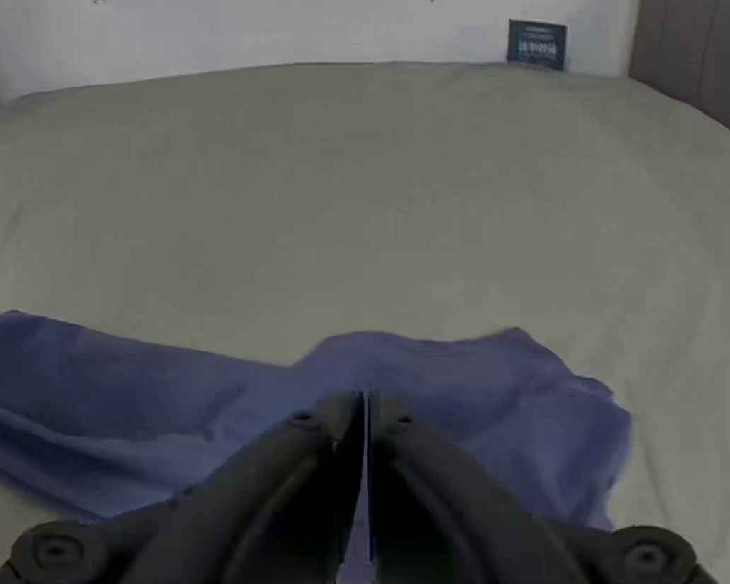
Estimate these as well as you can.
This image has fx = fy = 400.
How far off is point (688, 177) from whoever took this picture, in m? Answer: 0.430
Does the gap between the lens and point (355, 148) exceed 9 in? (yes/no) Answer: yes
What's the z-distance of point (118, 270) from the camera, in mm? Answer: 339
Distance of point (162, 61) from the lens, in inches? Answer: 37.0
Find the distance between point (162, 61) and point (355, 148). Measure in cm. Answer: 86.3
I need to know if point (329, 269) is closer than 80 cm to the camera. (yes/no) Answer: yes
